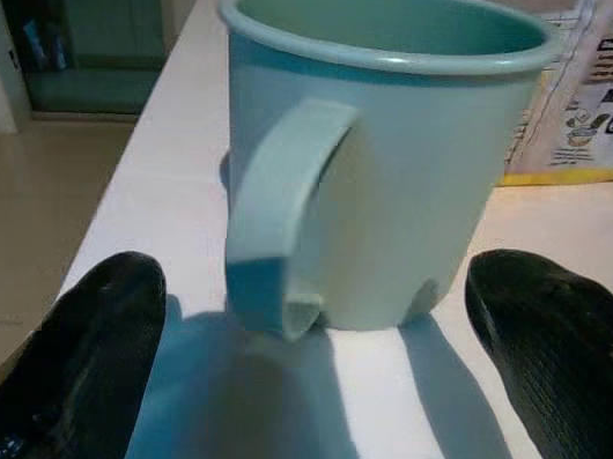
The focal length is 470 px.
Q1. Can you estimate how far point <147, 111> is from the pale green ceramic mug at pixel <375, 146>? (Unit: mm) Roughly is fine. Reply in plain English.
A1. Approximately 184 mm.

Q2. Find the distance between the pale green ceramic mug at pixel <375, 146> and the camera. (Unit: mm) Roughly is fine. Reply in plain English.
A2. The pale green ceramic mug at pixel <375, 146> sits about 98 mm away.

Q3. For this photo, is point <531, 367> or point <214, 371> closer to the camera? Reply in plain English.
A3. point <531, 367>

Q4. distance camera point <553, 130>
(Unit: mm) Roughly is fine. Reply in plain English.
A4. 191 mm from the camera.

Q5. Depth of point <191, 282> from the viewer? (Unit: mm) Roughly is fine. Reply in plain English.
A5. It's roughly 144 mm from the lens.

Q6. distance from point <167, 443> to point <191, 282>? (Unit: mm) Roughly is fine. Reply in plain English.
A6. That's roughly 52 mm.

